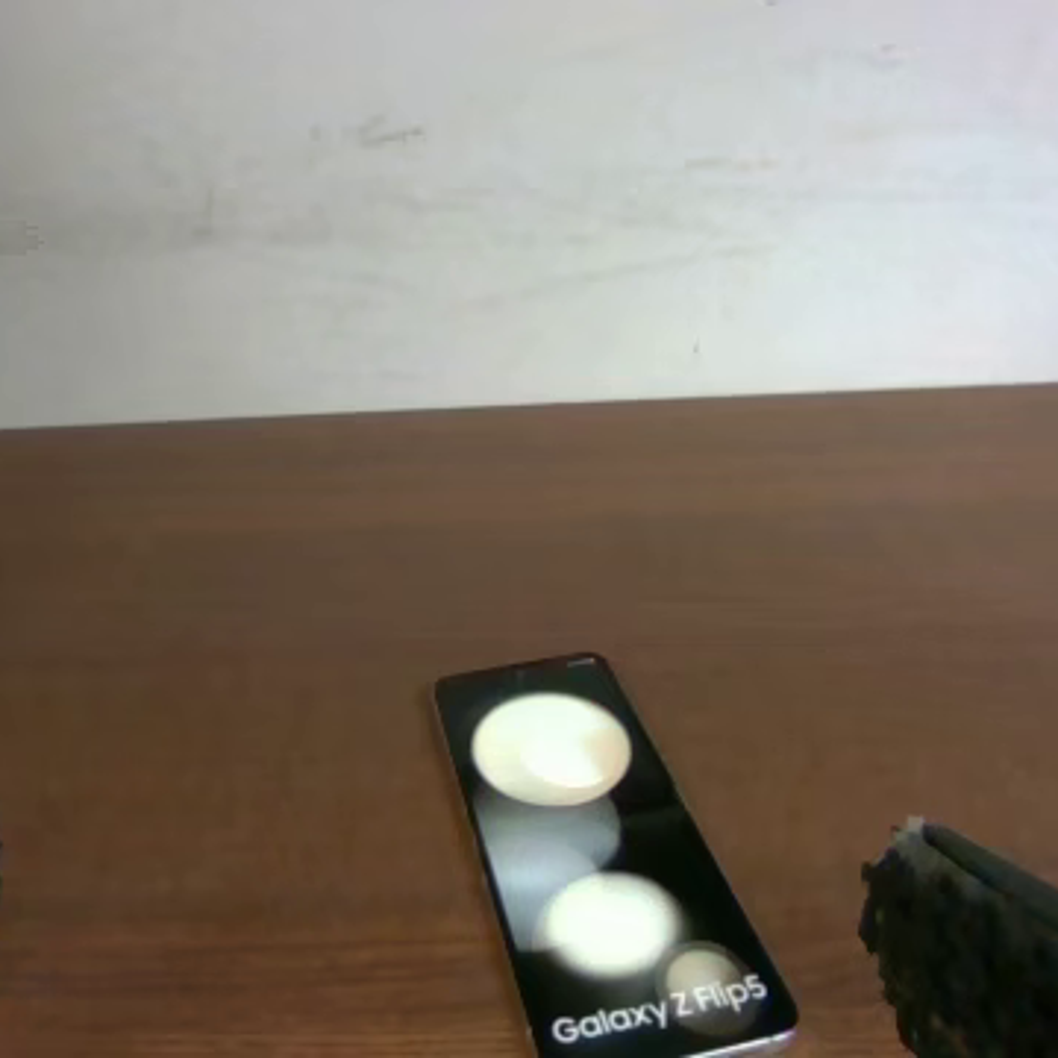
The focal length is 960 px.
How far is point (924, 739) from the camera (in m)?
0.338
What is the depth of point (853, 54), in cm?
51.5
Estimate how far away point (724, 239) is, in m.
0.567
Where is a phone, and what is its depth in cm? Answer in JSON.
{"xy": [648, 980], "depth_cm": 26.1}
